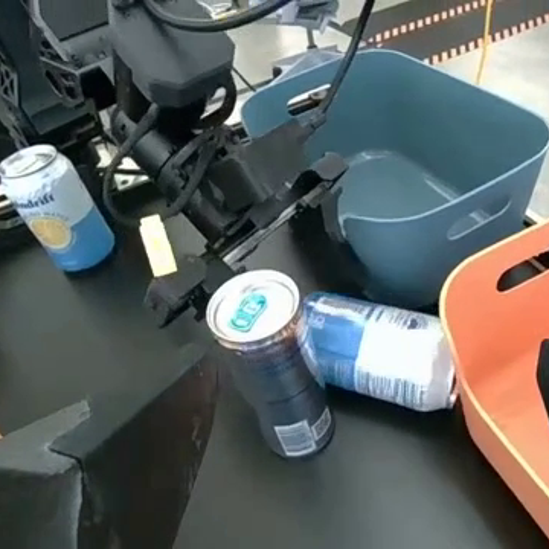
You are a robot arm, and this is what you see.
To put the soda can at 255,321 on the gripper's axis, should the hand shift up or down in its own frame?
down

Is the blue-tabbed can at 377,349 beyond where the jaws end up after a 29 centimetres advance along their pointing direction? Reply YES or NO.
NO

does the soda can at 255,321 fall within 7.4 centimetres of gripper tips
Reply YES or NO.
NO

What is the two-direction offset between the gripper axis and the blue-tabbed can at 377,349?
2.0 centimetres to the right, 10.8 centimetres down

